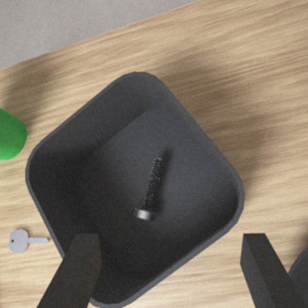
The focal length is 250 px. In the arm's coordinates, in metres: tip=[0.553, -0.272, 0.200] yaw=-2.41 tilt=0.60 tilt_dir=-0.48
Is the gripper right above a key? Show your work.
Key: at (23, 240)
Spot straight below the gripper: (207, 226)
Gap right in the image ≈ -0.221 m
Gap up in the image ≈ -0.019 m
Image right, in the arm's axes = (cos(yaw), sin(yaw)) = (cos(-2.41), sin(-2.41)) = (-0.744, -0.668)
Image up, in the arm's axes = (-sin(yaw), cos(yaw)) = (0.668, -0.744)
Move = gap right · image right + gap up · image up = -0.221 · (-0.744, -0.668) + (-0.019) · (0.668, -0.744) = (0.152, 0.162) m
Goal = tip + move = (0.553, -0.272) + (0.152, 0.162) = (0.705, -0.110) m
Distance to move = √(0.152² + 0.162²) = 0.222 m
Lined up (within 0.02 m)? 0.222 ≥ 0.02, so no
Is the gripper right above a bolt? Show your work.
Bolt: at (150, 196)
Spot straight below the gripper: (207, 226)
Gap right in the image ≈ -0.056 m
Gap up in the image ≈ 0.032 m
Image right, in the arm's axes = (cos(yaw), sin(yaw)) = (cos(-2.41), sin(-2.41)) = (-0.744, -0.668)
Image up, in the arm's axes = (-sin(yaw), cos(yaw)) = (0.668, -0.744)
Move = gap right · image right + gap up · image up = -0.056 · (-0.744, -0.668) + 0.032 · (0.668, -0.744) = (0.063, 0.014) m
Goal = tip + move = (0.553, -0.272) + (0.063, 0.014) = (0.616, -0.258) m
Distance to move = √(0.063² + 0.014²) = 0.065 m
Lined up (within 0.02 m)? 0.065 ≥ 0.02, so no
